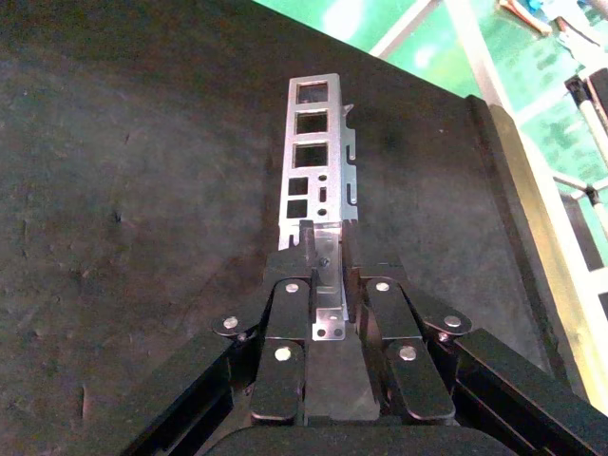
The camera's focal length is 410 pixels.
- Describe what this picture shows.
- A black two-fingered gripper is positioned at one end of a long metal bracket with rectangular cutouts, which is over a dark, worn surface.
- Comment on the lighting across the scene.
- The lighting is uneven, with the top right corner much brighter than the dark surface.
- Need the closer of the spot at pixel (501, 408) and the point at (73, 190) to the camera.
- The spot at pixel (501, 408)
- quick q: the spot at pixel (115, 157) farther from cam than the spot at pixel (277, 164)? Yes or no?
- No
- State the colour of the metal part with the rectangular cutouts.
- It is silver.
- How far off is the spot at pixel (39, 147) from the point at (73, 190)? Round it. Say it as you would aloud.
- Two centimetres
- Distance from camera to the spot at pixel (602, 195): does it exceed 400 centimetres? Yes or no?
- No
